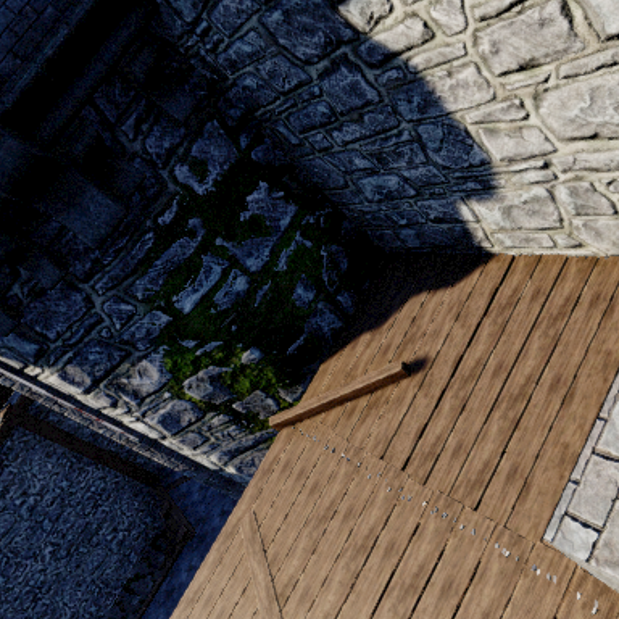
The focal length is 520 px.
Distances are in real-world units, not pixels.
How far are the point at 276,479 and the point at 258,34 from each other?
473cm

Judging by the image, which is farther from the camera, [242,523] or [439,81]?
[242,523]

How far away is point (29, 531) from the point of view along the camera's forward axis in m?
14.4

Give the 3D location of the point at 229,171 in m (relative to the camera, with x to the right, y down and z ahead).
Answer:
(-0.94, -1.60, 5.90)

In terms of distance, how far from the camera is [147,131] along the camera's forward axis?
17.5 ft

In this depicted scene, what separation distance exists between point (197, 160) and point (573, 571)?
16.5 ft

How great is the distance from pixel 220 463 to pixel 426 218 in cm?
506

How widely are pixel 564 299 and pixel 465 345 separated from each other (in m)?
1.01

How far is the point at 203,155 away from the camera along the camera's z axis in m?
5.71

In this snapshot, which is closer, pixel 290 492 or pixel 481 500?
pixel 481 500

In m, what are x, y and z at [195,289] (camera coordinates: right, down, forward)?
(-1.34, -0.24, 5.94)

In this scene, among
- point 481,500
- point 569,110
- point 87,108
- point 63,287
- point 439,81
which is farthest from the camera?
point 63,287

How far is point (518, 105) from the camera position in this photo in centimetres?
376

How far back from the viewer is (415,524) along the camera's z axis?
4.57m

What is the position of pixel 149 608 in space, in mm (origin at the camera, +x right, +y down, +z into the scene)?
(-4107, 7584, 12960)

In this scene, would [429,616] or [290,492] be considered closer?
[429,616]

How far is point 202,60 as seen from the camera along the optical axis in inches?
211

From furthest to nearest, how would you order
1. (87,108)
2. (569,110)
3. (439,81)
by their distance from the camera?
(87,108)
(439,81)
(569,110)

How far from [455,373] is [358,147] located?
2483mm

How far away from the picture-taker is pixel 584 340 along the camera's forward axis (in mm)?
4474

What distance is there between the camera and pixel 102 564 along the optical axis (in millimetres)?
15612

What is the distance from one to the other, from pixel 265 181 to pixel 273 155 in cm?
33

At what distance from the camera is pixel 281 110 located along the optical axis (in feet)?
17.8
